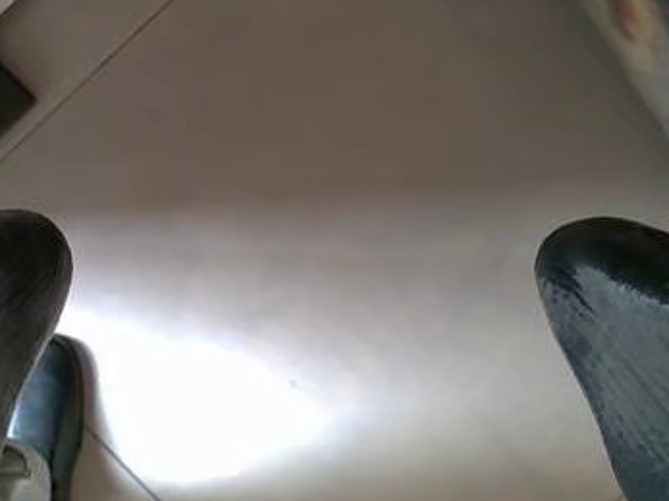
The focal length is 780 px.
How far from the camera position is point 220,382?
2.174ft

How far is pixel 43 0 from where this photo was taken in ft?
2.002

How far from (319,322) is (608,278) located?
0.587m

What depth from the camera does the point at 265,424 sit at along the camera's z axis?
67.1cm

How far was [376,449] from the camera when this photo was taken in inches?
27.12

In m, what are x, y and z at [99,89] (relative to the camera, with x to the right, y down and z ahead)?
(-0.199, -0.136, 0.628)

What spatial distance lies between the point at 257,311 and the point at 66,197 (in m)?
0.188

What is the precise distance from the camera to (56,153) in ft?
2.051

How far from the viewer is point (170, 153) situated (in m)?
0.644

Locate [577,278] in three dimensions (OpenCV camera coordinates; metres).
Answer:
(0.029, 0.003, 0.098)

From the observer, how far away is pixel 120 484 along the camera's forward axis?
0.651 metres

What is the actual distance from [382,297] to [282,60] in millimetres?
222

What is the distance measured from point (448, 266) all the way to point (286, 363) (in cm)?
16.2

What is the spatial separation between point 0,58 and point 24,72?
0.072 feet

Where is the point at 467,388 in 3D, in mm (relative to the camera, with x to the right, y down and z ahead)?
(111, 116, 699)

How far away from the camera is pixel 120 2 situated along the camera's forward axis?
2.052 feet

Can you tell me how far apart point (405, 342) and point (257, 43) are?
11.30 inches

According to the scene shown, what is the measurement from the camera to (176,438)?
658 millimetres
